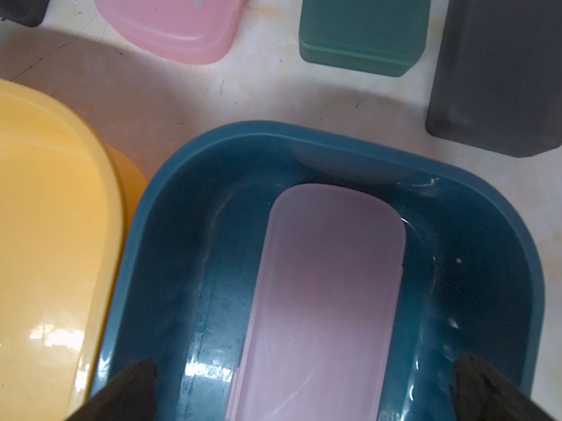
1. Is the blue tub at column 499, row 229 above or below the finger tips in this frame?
The blue tub at column 499, row 229 appears above the finger tips in the frame.
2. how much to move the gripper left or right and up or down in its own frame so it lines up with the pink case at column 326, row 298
Move the gripper 0.9 cm right and 3.1 cm down.
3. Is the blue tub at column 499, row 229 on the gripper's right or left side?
Right, as far as I can tell.
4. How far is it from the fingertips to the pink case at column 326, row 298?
The gap is 7.8 cm.
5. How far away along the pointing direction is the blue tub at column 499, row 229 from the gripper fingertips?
6.0 cm forward.
